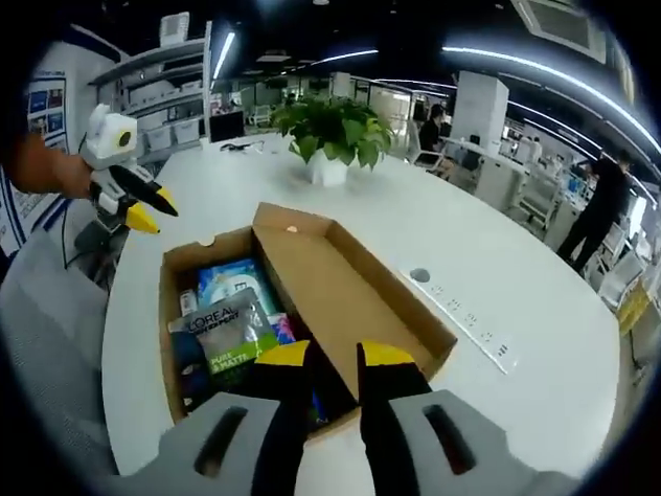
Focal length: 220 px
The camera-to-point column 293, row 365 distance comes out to 8.3 cm.
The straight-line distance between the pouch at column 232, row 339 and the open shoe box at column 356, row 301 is 16.0 cm.
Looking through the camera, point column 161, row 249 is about 40.2 cm away.
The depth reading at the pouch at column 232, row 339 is 19.0 cm.
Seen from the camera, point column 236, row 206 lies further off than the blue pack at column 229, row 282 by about 26.2 cm.
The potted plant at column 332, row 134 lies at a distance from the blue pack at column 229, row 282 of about 46.1 cm.
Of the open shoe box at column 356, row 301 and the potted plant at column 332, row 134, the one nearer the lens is the open shoe box.
